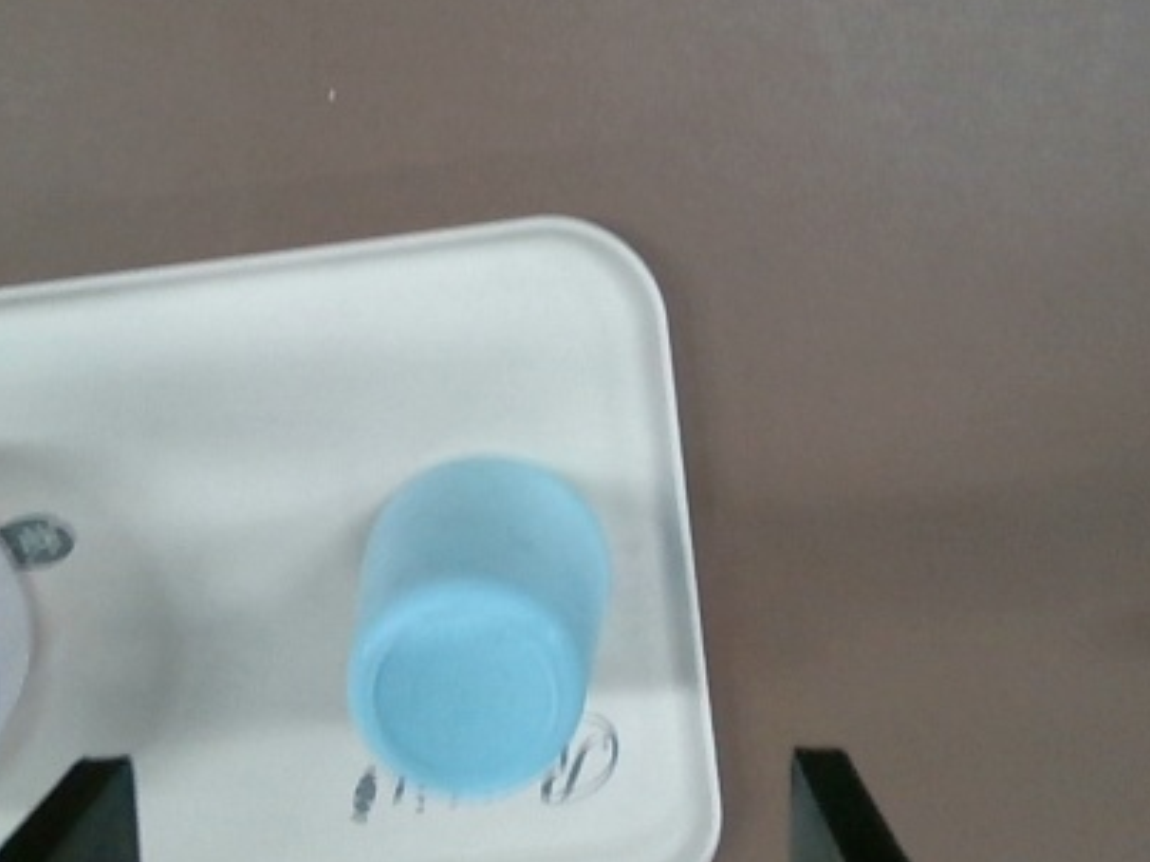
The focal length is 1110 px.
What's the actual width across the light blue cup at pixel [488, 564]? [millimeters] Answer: The light blue cup at pixel [488, 564] is roughly 58 millimeters across.
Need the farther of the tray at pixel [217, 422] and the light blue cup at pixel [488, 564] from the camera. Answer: From the camera's viewpoint, the farther of the tray at pixel [217, 422] and the light blue cup at pixel [488, 564] is the tray.
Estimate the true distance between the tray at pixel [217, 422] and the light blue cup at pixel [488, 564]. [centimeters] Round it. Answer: Between the tray at pixel [217, 422] and the light blue cup at pixel [488, 564], the distance is 11 centimeters.
